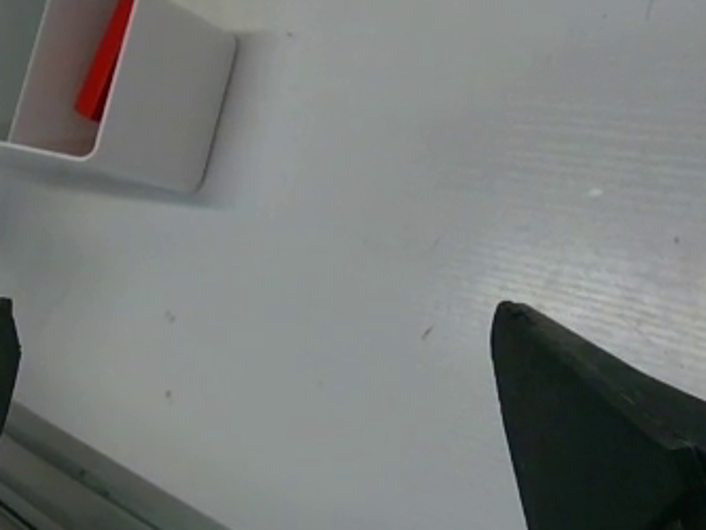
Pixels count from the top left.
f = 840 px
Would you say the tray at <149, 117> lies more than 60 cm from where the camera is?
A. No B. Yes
A.

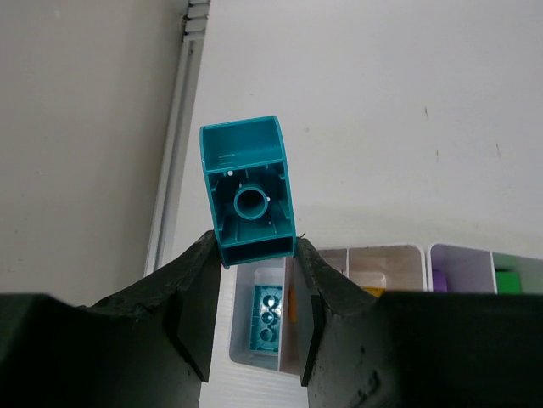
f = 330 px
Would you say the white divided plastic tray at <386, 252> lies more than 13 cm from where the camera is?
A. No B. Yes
B.

